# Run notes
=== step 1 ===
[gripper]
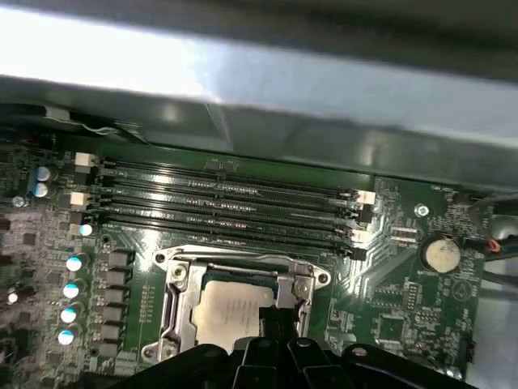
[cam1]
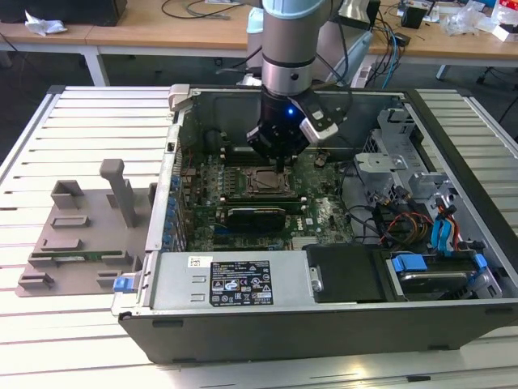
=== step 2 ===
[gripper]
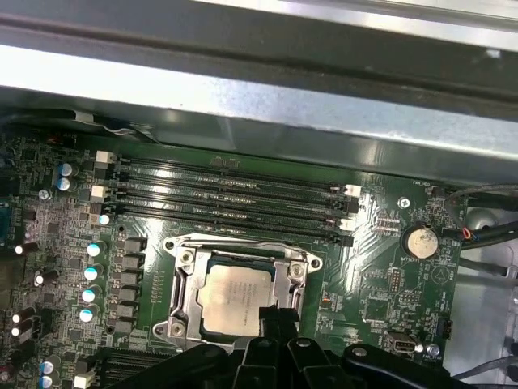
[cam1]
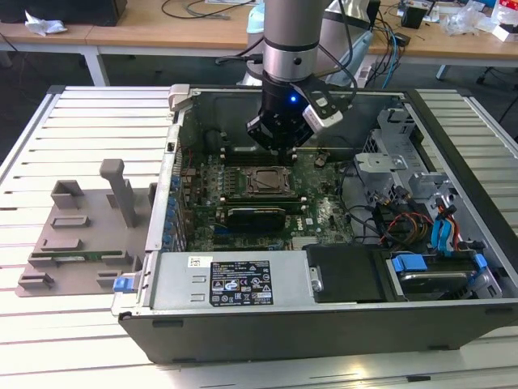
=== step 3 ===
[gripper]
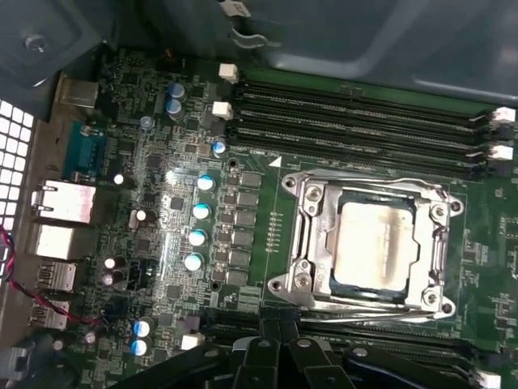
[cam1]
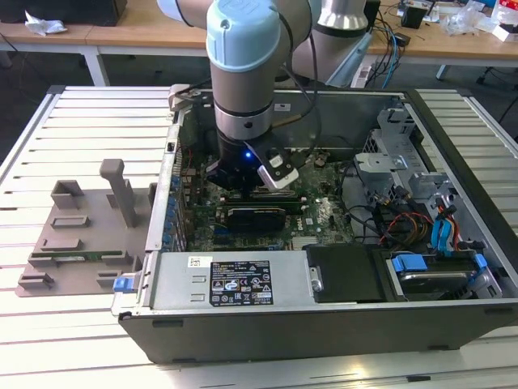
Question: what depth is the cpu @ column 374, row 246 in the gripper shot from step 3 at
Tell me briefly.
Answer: 6.7 inches or so.

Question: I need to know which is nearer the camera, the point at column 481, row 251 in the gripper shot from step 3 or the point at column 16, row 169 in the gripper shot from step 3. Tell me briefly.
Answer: The point at column 16, row 169 in the gripper shot from step 3 is closer.

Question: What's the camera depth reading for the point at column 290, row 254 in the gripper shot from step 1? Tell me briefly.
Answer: Looks like 7.3 inches.

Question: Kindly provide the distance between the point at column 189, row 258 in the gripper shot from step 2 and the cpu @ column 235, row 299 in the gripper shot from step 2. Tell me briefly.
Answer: About 1.6 inches, straight-line.

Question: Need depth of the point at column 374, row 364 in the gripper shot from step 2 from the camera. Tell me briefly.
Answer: 4.0 inches from the camera.

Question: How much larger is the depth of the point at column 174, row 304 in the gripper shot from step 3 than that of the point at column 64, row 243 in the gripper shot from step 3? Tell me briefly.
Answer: Around 1.1 inches, I think.

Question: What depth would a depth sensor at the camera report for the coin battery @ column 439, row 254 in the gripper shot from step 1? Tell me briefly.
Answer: It's roughly 7.3 inches from the lens.

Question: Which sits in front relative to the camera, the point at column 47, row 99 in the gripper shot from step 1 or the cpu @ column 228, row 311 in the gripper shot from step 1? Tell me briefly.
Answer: It's the point at column 47, row 99 in the gripper shot from step 1.

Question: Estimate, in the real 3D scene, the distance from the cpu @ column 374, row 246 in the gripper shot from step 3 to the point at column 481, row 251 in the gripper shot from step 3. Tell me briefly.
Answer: It comes to 2.6 inches.

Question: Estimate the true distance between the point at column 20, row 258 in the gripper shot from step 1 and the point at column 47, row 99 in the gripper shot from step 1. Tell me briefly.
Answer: Roughly 4.3 inches in a straight line.

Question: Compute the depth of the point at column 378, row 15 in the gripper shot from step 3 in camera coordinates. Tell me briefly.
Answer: 5.3 inches from the camera.

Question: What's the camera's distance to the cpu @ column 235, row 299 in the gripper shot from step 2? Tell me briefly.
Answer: The depth is 8.0 inches.

